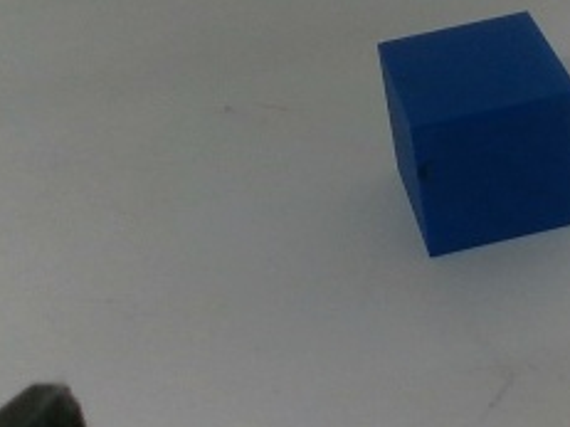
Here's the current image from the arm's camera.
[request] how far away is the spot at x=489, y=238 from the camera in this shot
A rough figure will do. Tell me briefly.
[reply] About 35 centimetres from the camera.
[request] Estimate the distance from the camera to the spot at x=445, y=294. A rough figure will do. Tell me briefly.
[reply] I'd say 33 centimetres.
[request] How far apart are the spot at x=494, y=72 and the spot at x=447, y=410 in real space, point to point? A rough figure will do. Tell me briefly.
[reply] Best guess: 10 centimetres.
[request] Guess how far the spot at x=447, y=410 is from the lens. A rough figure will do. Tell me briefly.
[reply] It's 30 centimetres away.
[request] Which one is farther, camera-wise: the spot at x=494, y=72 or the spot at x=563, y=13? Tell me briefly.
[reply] The spot at x=563, y=13, it's more distant.
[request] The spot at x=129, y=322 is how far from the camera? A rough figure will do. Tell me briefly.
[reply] 35 centimetres.
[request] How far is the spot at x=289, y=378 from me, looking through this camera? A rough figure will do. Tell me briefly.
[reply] The camera is 32 centimetres from the spot at x=289, y=378.
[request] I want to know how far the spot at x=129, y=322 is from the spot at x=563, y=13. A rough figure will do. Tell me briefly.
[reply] Best guess: 22 centimetres.
